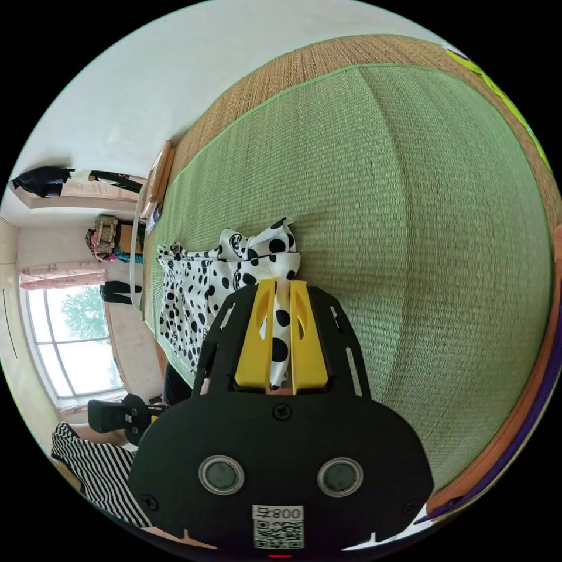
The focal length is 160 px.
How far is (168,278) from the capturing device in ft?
1.575

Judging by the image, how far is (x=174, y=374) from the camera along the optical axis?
49.8 centimetres

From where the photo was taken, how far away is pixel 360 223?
14.9 centimetres

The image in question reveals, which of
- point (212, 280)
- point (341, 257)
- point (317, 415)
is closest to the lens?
point (317, 415)

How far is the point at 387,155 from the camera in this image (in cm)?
11.8

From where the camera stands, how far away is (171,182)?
0.538 m

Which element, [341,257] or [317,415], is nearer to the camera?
[317,415]

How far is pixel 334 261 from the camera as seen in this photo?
16.9cm

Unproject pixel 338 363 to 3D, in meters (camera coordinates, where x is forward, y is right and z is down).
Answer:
(0.065, 0.025, 0.034)

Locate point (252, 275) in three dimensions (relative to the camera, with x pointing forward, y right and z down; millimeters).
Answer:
(214, -39, -14)

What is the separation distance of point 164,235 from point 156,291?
0.265m

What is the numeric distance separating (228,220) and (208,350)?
26.7 centimetres

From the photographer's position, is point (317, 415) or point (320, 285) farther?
point (320, 285)

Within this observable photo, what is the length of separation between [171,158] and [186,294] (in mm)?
761

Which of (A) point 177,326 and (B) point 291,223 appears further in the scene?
(A) point 177,326

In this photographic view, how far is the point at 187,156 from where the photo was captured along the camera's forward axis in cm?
44.4

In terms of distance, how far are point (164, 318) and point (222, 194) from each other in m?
0.475

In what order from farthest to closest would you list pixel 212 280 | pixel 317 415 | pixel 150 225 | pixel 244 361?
pixel 150 225, pixel 212 280, pixel 244 361, pixel 317 415

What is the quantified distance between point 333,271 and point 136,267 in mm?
3365

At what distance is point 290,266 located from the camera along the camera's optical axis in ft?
0.602

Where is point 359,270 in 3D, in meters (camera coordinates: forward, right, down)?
(0.153, 0.078, -0.015)

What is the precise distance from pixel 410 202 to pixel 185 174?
64.5cm

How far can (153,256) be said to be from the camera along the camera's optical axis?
66.7cm
